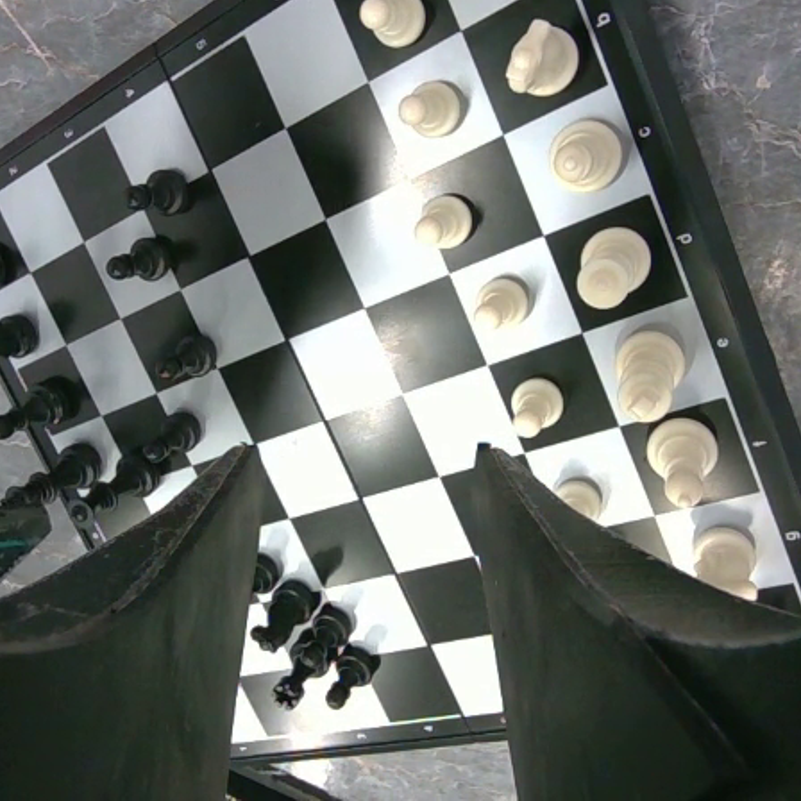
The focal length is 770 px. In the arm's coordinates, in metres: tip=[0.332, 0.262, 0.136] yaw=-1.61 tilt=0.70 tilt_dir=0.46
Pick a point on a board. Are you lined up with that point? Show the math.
Board: at (360, 381)
Spot straight below the gripper: (492, 340)
Offset right in the picture ≈ -0.046 m
Offset up in the picture ≈ -0.019 m
Picture right, in the arm's axes = (cos(yaw), sin(yaw)) = (cos(-1.61), sin(-1.61)) = (-0.039, -0.999)
Picture up, in the arm's axes = (-sin(yaw), cos(yaw)) = (0.999, -0.039)
Move = offset right × picture right + offset up × picture up = -0.046 × (-0.039, -0.999) + (-0.019) × (0.999, -0.039) = (-0.017, 0.047) m
Goal = tip + move = (0.332, 0.262) + (-0.017, 0.047) = (0.315, 0.309) m
Distance to move = √((-0.017)² + 0.047²) = 0.050 m
Lined up (within 0.02 m)? 0.050 ≥ 0.02, so no
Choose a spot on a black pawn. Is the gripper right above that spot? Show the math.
Black pawn: at (143, 263)
Spot straight below the gripper: (492, 340)
Offset right in the picture ≈ -0.124 m
Offset up in the picture ≈ 0.020 m
Picture right, in the arm's axes = (cos(yaw), sin(yaw)) = (cos(-1.61), sin(-1.61)) = (-0.039, -0.999)
Picture up, in the arm's axes = (-sin(yaw), cos(yaw)) = (0.999, -0.039)
Move = offset right × picture right + offset up × picture up = -0.124 × (-0.039, -0.999) + 0.020 × (0.999, -0.039) = (0.025, 0.123) m
Goal = tip + move = (0.332, 0.262) + (0.025, 0.123) = (0.357, 0.385) m
Distance to move = √(0.025² + 0.123²) = 0.126 m
Lined up (within 0.02 m)? 0.126 ≥ 0.02, so no
